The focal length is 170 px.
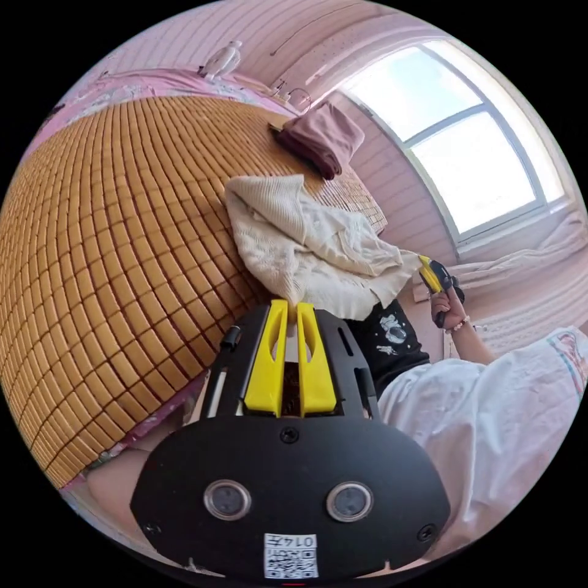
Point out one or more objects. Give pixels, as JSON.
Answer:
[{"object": "bright window", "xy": [465, 135]}, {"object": "beige knitted sweater", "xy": [306, 245]}]

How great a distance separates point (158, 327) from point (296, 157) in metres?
0.61

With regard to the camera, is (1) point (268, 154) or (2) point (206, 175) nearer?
(2) point (206, 175)

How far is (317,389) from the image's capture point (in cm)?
6.6

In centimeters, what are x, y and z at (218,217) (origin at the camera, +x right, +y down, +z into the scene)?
(-12.5, -13.4, 24.4)

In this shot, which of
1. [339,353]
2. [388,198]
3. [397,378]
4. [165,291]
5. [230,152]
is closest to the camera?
[339,353]

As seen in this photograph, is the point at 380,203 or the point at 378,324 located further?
the point at 380,203

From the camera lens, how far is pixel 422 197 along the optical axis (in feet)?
3.31

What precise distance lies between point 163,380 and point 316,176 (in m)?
0.65

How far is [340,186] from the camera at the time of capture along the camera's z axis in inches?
23.33

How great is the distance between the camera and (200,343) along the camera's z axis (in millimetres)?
186

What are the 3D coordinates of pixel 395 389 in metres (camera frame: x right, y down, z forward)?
(0.156, 0.138, 0.221)

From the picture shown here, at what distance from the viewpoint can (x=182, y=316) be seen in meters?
0.18

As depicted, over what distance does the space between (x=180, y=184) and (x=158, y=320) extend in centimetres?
22.6

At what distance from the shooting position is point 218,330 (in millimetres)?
203

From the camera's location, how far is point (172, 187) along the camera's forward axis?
20.1 centimetres

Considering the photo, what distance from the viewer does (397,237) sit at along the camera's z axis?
51.73 inches

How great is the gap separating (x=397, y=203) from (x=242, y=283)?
1512 mm
